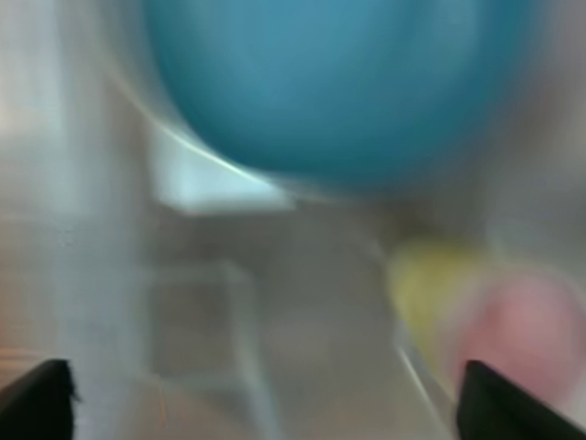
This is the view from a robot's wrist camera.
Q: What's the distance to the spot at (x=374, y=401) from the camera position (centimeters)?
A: about 37.4 centimeters
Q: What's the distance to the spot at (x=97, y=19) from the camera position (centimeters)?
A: about 30.6 centimeters
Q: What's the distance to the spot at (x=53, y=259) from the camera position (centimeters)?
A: about 32.9 centimeters
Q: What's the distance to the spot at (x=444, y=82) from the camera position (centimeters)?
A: about 30.4 centimeters
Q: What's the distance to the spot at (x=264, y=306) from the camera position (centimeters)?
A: about 35.2 centimeters
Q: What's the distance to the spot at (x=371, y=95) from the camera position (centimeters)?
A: about 31.9 centimeters
